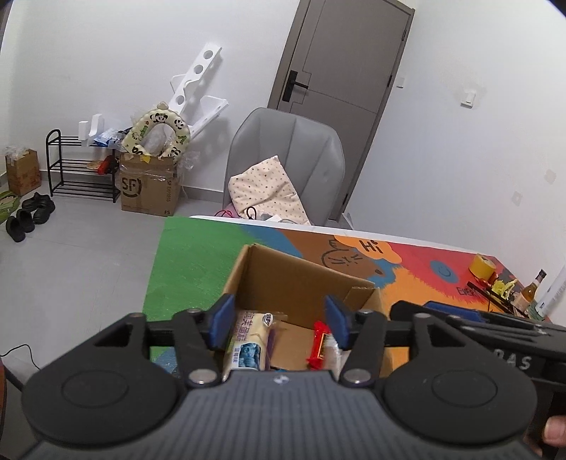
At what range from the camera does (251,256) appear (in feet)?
0.931

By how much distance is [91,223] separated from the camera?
1.404 m

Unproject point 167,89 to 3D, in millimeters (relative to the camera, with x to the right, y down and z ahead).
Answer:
(-761, -1002, 1469)

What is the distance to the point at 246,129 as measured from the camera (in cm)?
94.8

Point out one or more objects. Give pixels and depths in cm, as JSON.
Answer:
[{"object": "cardboard box", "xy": [301, 282], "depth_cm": 29.2}]

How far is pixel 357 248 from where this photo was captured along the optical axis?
55.1cm

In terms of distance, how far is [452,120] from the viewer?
3.762 feet

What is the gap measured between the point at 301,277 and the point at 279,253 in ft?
0.119

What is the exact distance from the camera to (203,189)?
1.937 metres

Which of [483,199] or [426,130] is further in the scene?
[426,130]

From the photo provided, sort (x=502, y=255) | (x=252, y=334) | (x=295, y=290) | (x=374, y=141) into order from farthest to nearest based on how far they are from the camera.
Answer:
(x=374, y=141) → (x=502, y=255) → (x=295, y=290) → (x=252, y=334)

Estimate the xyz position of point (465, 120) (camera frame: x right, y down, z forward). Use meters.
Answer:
(0.989, -0.623, 1.055)

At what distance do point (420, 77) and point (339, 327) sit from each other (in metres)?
1.934

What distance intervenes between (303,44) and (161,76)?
0.992 m

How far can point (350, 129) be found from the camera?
74.08 inches

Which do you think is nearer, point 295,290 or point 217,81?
point 295,290

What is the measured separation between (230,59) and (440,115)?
1378 millimetres

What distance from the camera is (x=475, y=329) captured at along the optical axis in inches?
3.94
